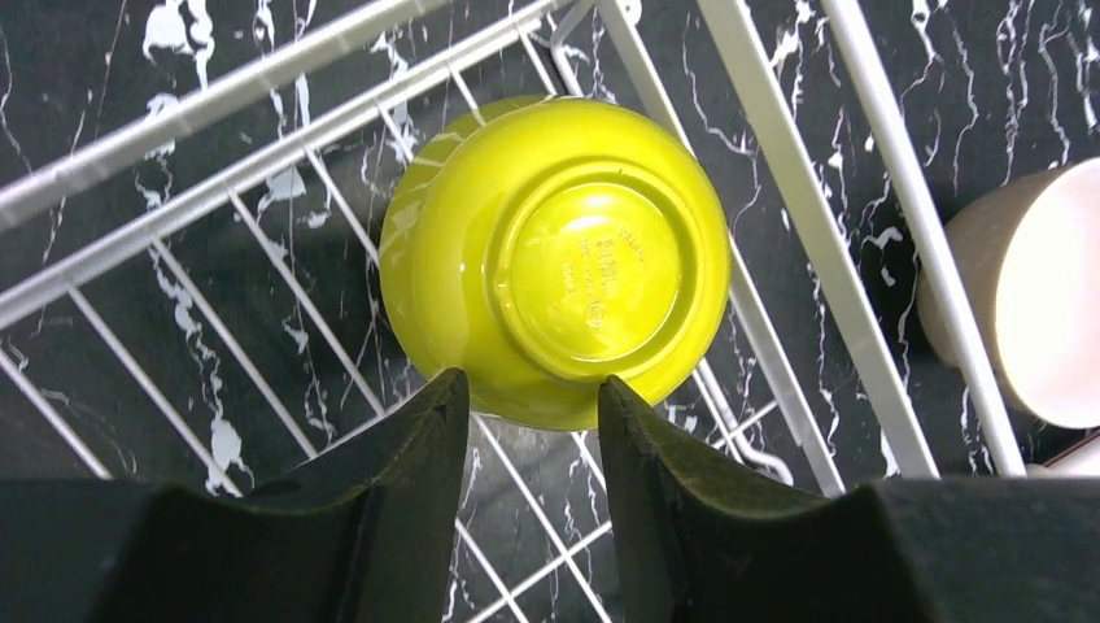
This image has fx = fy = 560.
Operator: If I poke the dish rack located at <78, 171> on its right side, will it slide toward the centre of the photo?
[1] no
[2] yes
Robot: [1] no
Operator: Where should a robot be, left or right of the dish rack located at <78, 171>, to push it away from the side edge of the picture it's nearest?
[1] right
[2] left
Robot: [2] left
